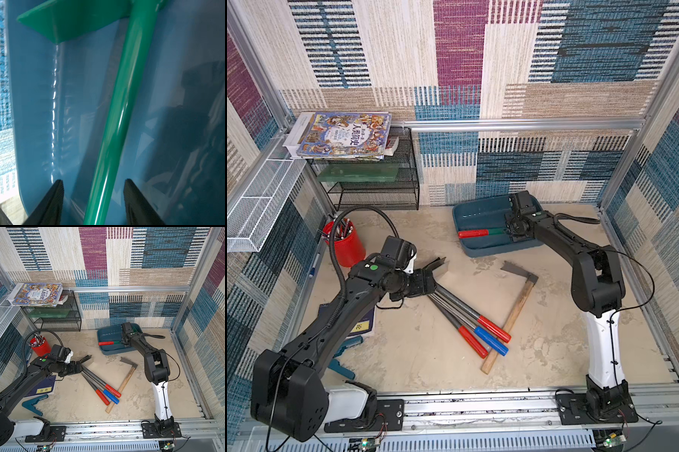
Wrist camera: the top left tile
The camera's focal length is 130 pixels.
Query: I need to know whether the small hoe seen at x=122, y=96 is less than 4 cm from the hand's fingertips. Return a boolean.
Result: false
